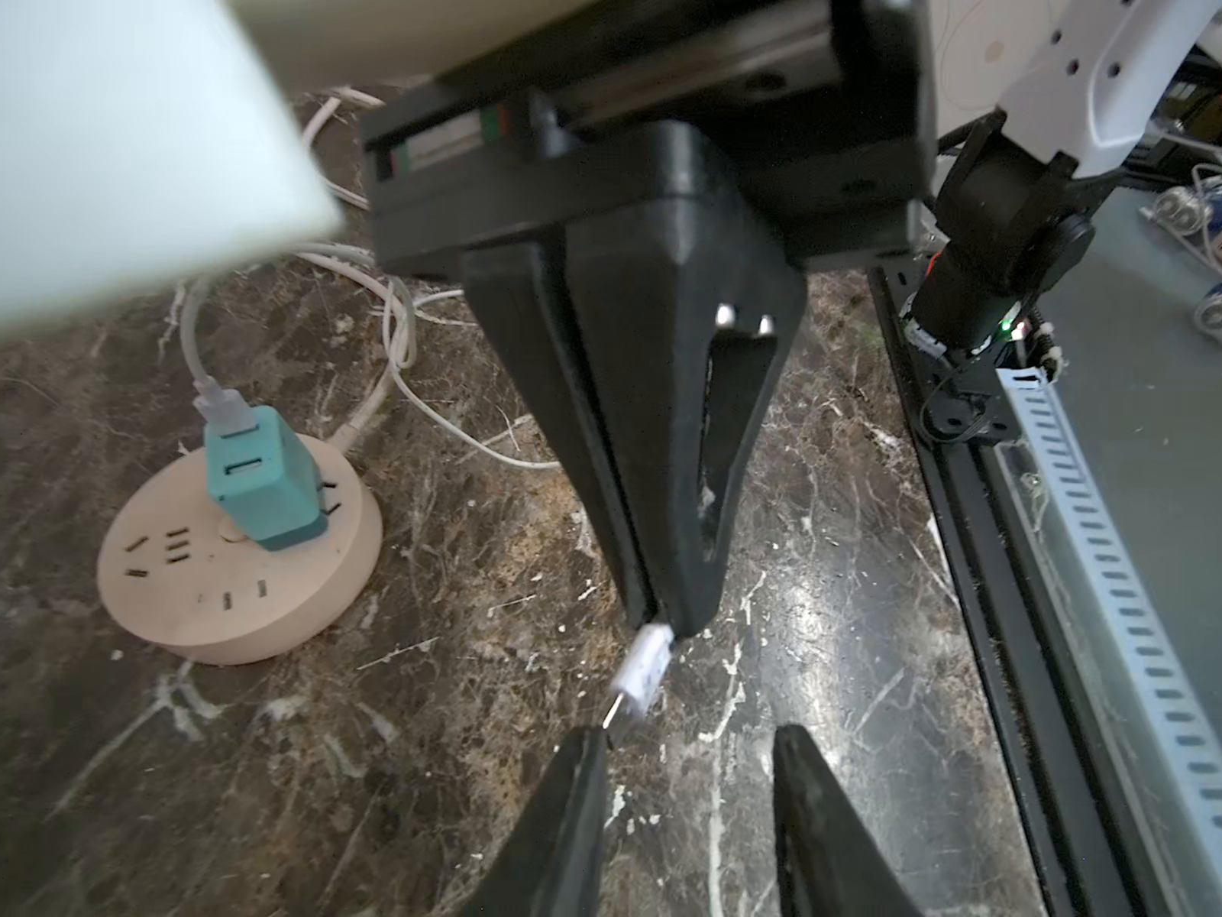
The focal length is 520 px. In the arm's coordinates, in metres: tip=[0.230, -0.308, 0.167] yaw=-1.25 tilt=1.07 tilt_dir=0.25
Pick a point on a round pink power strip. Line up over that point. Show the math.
Round pink power strip: pixel (189, 613)
Going straight down, the gripper lands at: (643, 797)
Offset right in the picture ≈ -0.193 m
Offset up in the picture ≈ 0.059 m
Picture right, in the arm's axes = (cos(yaw), sin(yaw)) = (cos(-1.25), sin(-1.25)) = (0.315, -0.949)
Picture up, in the arm's axes = (-sin(yaw), cos(yaw)) = (0.949, 0.315)
Move = offset right × picture right + offset up × picture up = -0.193 × (0.315, -0.949) + 0.059 × (0.949, 0.315) = (-0.005, 0.202) m
New position = tip + move = (0.230, -0.308) + (-0.005, 0.202) = (0.225, -0.106) m
Distance to move = √((-0.005)² + 0.202²) = 0.202 m
Lined up before the move (within 0.02 m)? 0.202 ≥ 0.02, so no
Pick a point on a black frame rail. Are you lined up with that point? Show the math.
Black frame rail: pixel (982, 555)
Going straight down, the gripper lands at: (643, 797)
Offset right in the picture ≈ 0.206 m
Offset up in the picture ≈ 0.121 m
Picture right, in the arm's axes = (cos(yaw), sin(yaw)) = (cos(-1.25), sin(-1.25)) = (0.315, -0.949)
Picture up, in the arm's axes = (-sin(yaw), cos(yaw)) = (0.949, 0.315)
Move = offset right × picture right + offset up × picture up = 0.206 × (0.315, -0.949) + 0.121 × (0.949, 0.315) = (0.180, -0.157) m
New position = tip + move = (0.230, -0.308) + (0.180, -0.157) = (0.410, -0.465) m
Distance to move = √(0.180² + (-0.157)²) = 0.239 m
Lined up (within 0.02 m)? 0.239 ≥ 0.02, so no
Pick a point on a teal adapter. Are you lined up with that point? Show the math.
Teal adapter: pixel (266, 484)
Going straight down, the gripper lands at: (643, 797)
Offset right in the picture ≈ -0.156 m
Offset up in the picture ≈ 0.094 m
Picture right, in the arm's axes = (cos(yaw), sin(yaw)) = (cos(-1.25), sin(-1.25)) = (0.315, -0.949)
Picture up, in the arm's axes = (-sin(yaw), cos(yaw)) = (0.949, 0.315)
Move = offset right × picture right + offset up × picture up = -0.156 × (0.315, -0.949) + 0.094 × (0.949, 0.315) = (0.040, 0.178) m
New position = tip + move = (0.230, -0.308) + (0.040, 0.178) = (0.270, -0.130) m
Distance to move = √(0.040² + 0.178²) = 0.182 m
Lined up (within 0.02 m)? 0.182 ≥ 0.02, so no
